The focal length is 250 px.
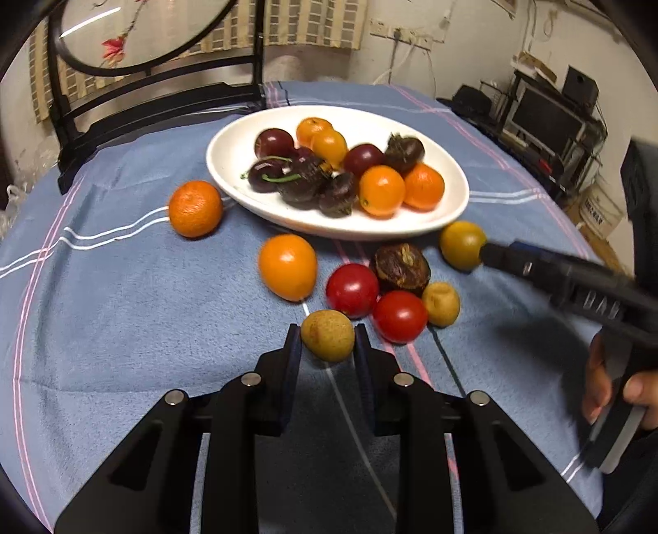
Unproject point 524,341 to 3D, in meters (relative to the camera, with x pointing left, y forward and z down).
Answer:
(-0.155, 0.147, 0.056)

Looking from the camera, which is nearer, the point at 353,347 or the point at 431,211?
the point at 353,347

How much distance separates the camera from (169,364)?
0.118 metres

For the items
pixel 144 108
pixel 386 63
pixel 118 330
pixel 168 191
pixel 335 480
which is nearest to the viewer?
pixel 335 480

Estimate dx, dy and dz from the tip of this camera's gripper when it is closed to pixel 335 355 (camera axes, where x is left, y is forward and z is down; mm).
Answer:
(-5, -20, 4)

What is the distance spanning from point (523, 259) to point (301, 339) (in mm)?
131

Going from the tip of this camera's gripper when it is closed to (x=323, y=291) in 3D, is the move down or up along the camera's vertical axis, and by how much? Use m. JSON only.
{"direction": "up", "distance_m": 0.021}

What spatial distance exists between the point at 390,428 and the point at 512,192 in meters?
0.370

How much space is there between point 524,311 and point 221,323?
0.232m

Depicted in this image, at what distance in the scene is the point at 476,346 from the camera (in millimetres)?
144

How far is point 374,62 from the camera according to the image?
2.738ft

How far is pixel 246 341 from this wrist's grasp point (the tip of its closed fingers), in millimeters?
46

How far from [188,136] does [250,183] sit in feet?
0.663

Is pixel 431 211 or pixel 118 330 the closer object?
pixel 118 330

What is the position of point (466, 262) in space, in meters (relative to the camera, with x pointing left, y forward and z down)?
(-0.105, 0.169, -0.006)

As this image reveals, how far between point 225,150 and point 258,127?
70 millimetres

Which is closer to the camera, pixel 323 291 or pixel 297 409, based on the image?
pixel 297 409

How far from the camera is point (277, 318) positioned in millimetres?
146

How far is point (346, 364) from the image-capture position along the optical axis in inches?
5.20

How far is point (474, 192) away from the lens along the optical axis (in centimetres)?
26.6

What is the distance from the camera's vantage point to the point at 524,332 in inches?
5.97

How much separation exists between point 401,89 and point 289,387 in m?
0.751

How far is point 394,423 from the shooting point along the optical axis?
6.2cm

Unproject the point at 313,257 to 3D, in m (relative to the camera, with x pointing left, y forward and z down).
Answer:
(0.007, 0.144, -0.007)

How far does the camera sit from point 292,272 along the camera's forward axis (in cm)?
13.6

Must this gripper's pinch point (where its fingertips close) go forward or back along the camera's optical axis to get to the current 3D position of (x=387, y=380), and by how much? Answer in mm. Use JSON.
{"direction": "back", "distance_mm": 51}

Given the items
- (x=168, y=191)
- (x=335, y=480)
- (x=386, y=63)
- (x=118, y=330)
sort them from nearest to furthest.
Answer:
(x=335, y=480), (x=118, y=330), (x=168, y=191), (x=386, y=63)
